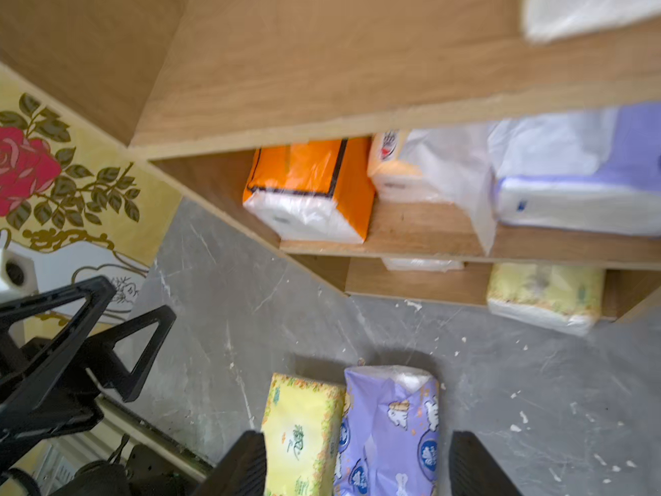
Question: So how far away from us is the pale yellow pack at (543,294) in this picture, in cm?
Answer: Looks like 30.3 cm.

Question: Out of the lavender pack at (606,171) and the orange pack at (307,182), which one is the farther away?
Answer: The orange pack is further away.

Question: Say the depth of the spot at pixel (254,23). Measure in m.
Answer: I'd estimate 0.196 m.

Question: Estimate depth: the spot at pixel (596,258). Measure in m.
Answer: I'd say 0.217 m.

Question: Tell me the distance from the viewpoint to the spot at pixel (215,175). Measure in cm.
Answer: Maybe 26.5 cm.

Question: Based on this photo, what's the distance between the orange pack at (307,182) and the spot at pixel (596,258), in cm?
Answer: I'd say 20.1 cm.

